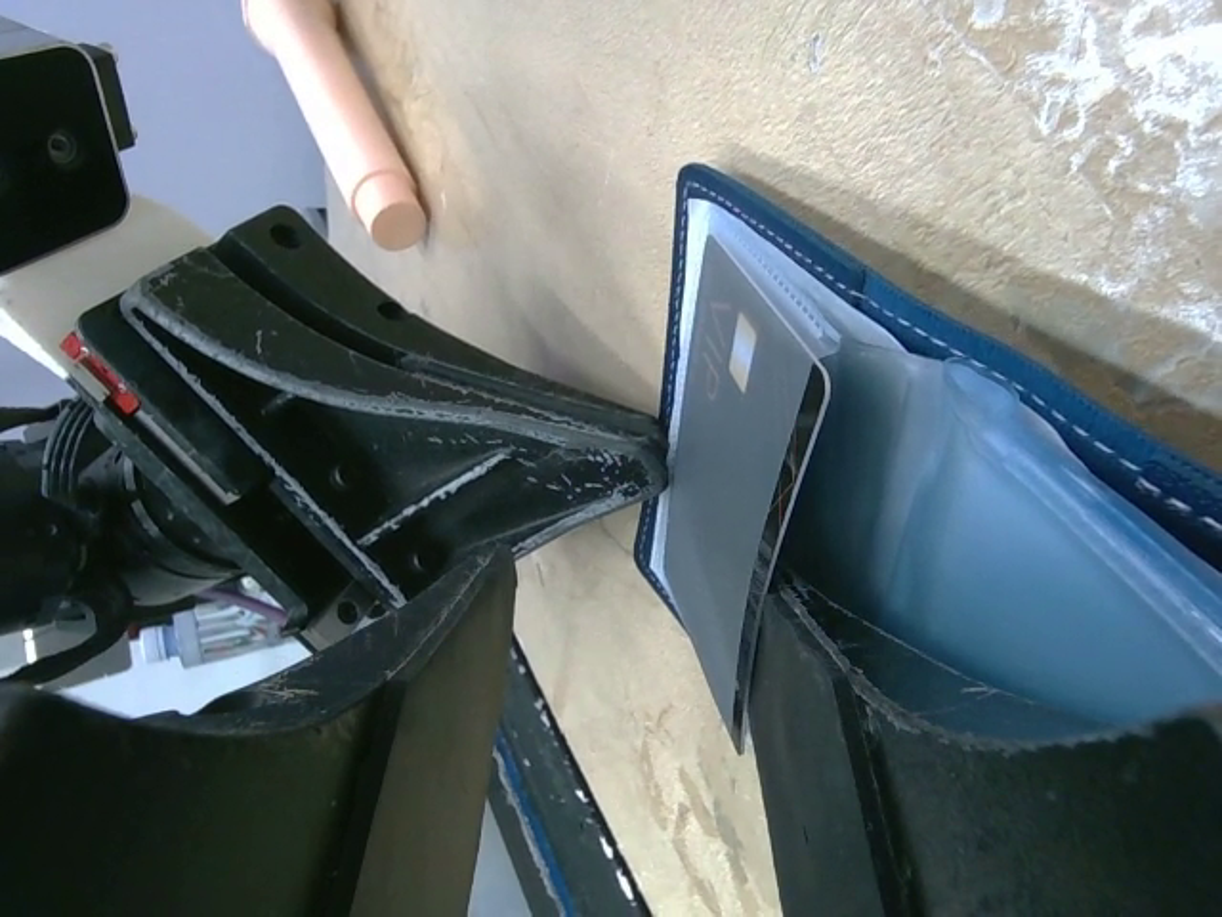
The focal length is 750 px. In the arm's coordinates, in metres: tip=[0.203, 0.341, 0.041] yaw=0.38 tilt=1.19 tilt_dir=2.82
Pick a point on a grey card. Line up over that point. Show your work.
Grey card: pixel (747, 478)
Where the gripper would land: (686, 548)
Error right in the picture ≈ 0.026 m
Error up in the picture ≈ 0.021 m
Picture right, in the arm's axes = (cos(yaw), sin(yaw)) = (cos(0.38), sin(0.38)) = (0.929, 0.371)
Picture up, in the arm's axes = (-sin(yaw), cos(yaw)) = (-0.371, 0.929)
Move = error right × picture right + error up × picture up = 0.026 × (0.929, 0.371) + 0.021 × (-0.371, 0.929) = (0.016, 0.029) m
Goal = tip + move = (0.203, 0.341) + (0.016, 0.029) = (0.219, 0.370) m
Distance to move = √(0.016² + 0.029²) = 0.033 m
Already lined up (within 0.02 m)? 0.033 ≥ 0.02, so no
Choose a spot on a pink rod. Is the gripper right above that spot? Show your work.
Pink rod: pixel (346, 113)
Where the gripper would land: (686, 548)
Error right in the picture ≈ -0.265 m
Error up in the picture ≈ 0.133 m
Picture right, in the arm's axes = (cos(yaw), sin(yaw)) = (cos(0.38), sin(0.38)) = (0.929, 0.371)
Picture up, in the arm's axes = (-sin(yaw), cos(yaw)) = (-0.371, 0.929)
Move = error right × picture right + error up × picture up = -0.265 × (0.929, 0.371) + 0.133 × (-0.371, 0.929) = (-0.296, 0.025) m
Goal = tip + move = (0.203, 0.341) + (-0.296, 0.025) = (-0.093, 0.366) m
Distance to move = √((-0.296)² + 0.025²) = 0.297 m
Lined up (within 0.02 m)? 0.297 ≥ 0.02, so no
